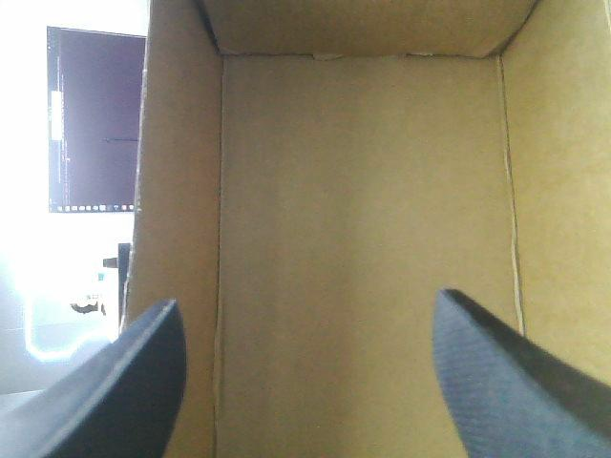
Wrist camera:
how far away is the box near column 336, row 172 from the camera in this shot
11.6in
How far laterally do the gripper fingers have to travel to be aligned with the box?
right by 0.9in
